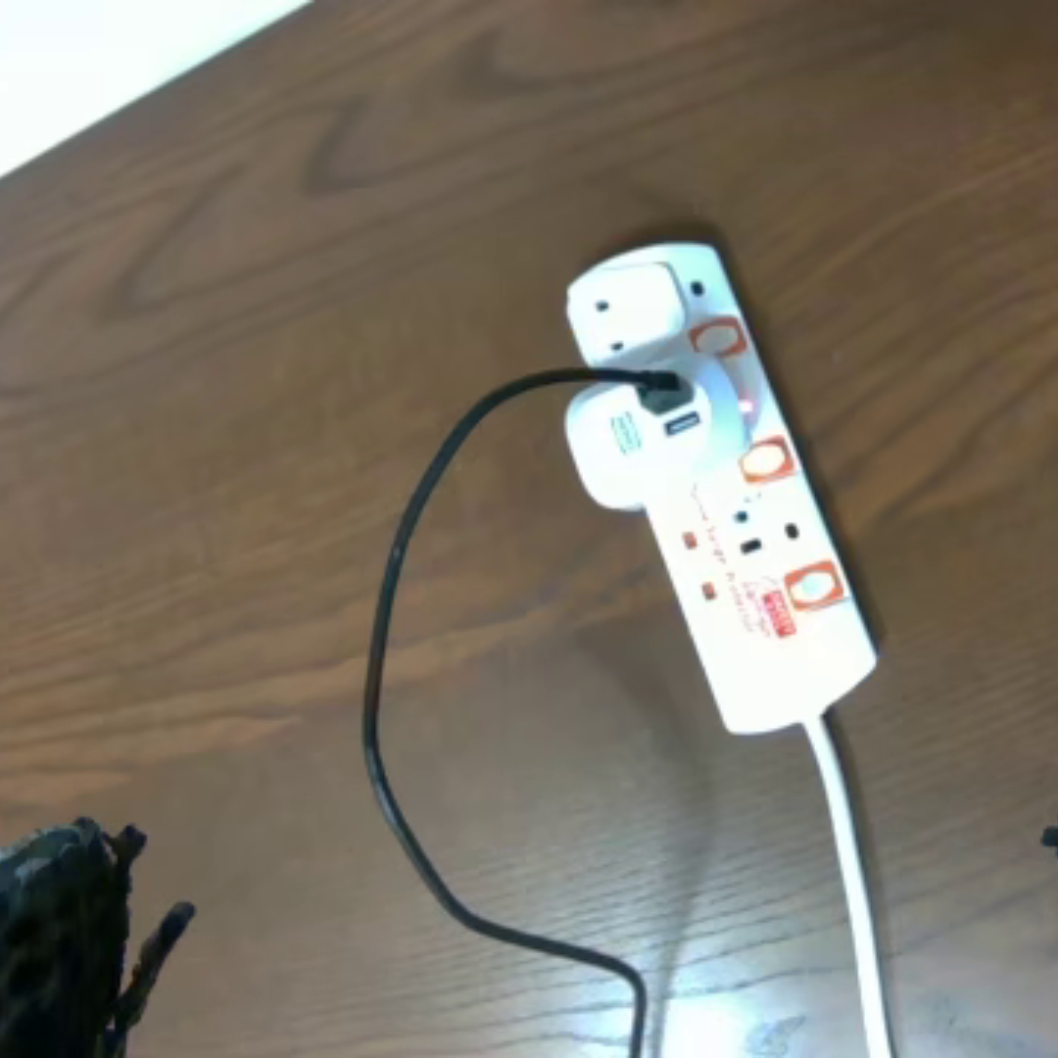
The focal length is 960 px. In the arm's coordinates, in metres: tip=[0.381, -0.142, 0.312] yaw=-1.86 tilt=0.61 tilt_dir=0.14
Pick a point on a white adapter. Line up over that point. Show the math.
White adapter: pixel (686, 456)
Spot straight below the gripper: (775, 700)
Offset right in the image ≈ -0.030 m
Offset up in the image ≈ 0.092 m
Image right, in the arm's axes = (cos(yaw), sin(yaw)) = (cos(-1.86), sin(-1.86)) = (-0.285, -0.958)
Image up, in the arm's axes = (-sin(yaw), cos(yaw)) = (0.958, -0.285)
Move = offset right × image right + offset up × image up = -0.030 × (-0.285, -0.958) + 0.092 × (0.958, -0.285) = (0.097, 0.003) m
New position = tip + move = (0.381, -0.142) + (0.097, 0.003) = (0.478, -0.139) m
Length of the move = √(0.097² + 0.003²) = 0.097 m
Lined up to begin with (within 0.02 m)? 0.097 ≥ 0.02, so no
